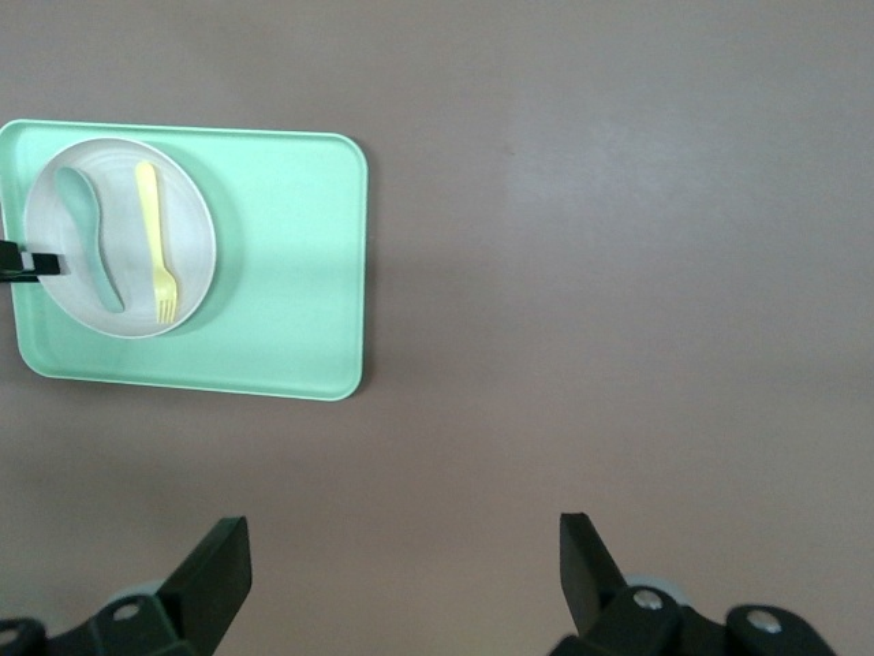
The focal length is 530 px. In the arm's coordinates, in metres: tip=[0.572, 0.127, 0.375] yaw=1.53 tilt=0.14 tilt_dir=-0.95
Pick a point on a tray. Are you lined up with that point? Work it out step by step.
Tray: pixel (288, 274)
Going straight down, the gripper lands at: (466, 315)
Error right in the image ~ -0.180 m
Error up in the image ~ 0.042 m
Image right, in the arm's axes = (cos(yaw), sin(yaw)) = (cos(1.53), sin(1.53)) = (0.041, 0.999)
Image up, in the arm's axes = (-sin(yaw), cos(yaw)) = (-0.999, 0.041)
Move = error right * image right + error up * image up = -0.180 * (0.041, 0.999) + 0.042 * (-0.999, 0.041) = (-0.049, -0.178) m
Goal = tip + move = (0.572, 0.127) + (-0.049, -0.178) = (0.523, -0.051) m
Distance to move = sqrt((-0.049)**2 + (-0.178)**2) = 0.185 m
Lined up (within 0.02 m)? 0.185 >= 0.02, so no
